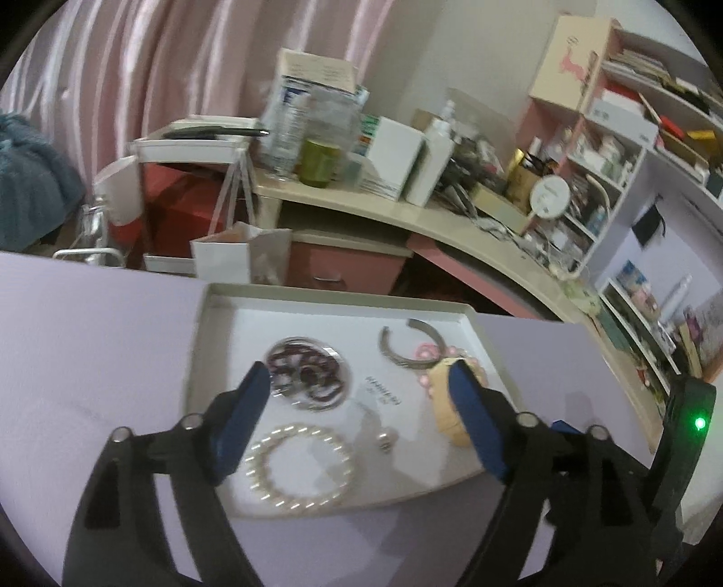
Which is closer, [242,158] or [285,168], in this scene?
[242,158]

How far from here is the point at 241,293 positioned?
0.777 feet

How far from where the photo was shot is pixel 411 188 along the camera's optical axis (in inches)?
26.17

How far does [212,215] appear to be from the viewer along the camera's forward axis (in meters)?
0.475

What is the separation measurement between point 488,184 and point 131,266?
112.1 centimetres

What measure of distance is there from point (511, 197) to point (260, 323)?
104.9 centimetres

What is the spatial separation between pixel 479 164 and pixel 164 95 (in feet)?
3.472

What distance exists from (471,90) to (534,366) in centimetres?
96.8

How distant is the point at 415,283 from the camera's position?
1023 mm

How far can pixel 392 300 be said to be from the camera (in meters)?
0.292

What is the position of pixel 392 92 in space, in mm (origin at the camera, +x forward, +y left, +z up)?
(733, -104, 668)

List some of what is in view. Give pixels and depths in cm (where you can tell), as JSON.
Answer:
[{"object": "small pearl earring", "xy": [386, 440], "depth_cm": 19.3}, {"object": "shallow white tray", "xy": [338, 300], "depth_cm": 27.2}, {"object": "white paper bag", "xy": [225, 263], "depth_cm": 46.1}, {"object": "yellow watch", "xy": [444, 406]}, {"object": "silver cuff", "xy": [401, 348], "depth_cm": 27.3}, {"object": "pearl bracelet", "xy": [298, 464]}]

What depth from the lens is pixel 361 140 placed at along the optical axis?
58.2 cm

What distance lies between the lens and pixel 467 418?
3.70 inches

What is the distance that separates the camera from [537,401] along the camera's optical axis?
0.275 metres

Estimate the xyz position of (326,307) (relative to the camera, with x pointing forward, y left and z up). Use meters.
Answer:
(0.271, 0.033, -0.012)

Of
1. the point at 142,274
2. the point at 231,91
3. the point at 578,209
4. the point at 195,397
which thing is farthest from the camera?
the point at 578,209

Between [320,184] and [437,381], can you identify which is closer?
[437,381]
